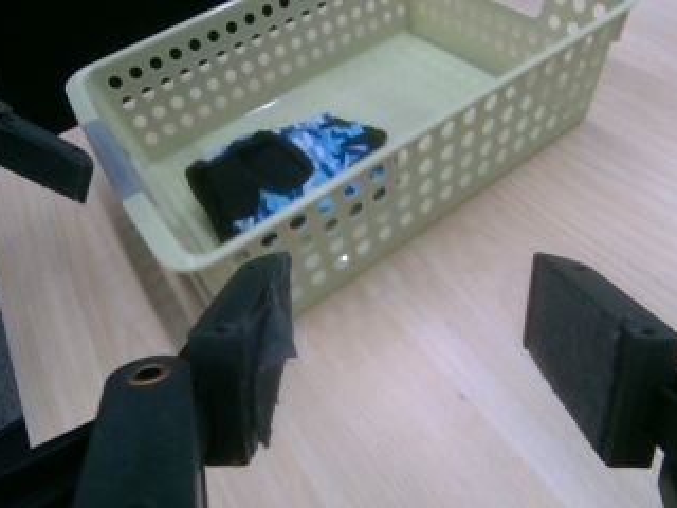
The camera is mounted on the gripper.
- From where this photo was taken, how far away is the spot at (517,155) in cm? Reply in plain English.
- The camera sees the spot at (517,155) at a depth of 28.4 cm.
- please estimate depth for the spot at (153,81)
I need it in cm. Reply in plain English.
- In camera coordinates, the spot at (153,81) has a depth of 33.3 cm.
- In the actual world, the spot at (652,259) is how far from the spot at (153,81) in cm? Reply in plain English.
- The vector from the spot at (652,259) to the spot at (153,81) has a length of 34.0 cm.
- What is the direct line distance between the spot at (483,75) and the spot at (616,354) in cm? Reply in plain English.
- From the spot at (483,75) to the spot at (616,354) it is 34.0 cm.
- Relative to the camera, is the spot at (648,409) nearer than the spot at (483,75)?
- Yes.
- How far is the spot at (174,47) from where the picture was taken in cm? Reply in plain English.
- The scene depth at the spot at (174,47) is 33.0 cm.
